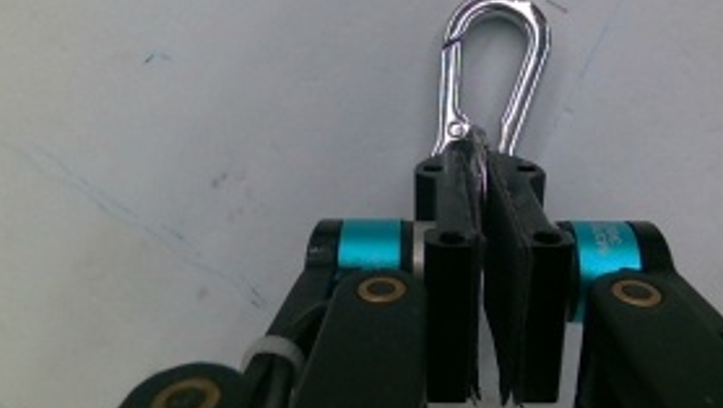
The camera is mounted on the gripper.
### What's the camera's distance to the carabiner at column 490, row 79?
(a) 12.0 cm
(b) 7.7 cm
(a) 12.0 cm

### Checking: how far is the carabiner at column 490, row 79 from the mat at column 128, row 58?
(a) 8.6 cm
(b) 4.9 cm
(a) 8.6 cm

### Estimate the distance that separates the point at column 503, row 240 and the point at column 256, row 19.
(a) 8.4 cm
(b) 4.8 cm
(a) 8.4 cm

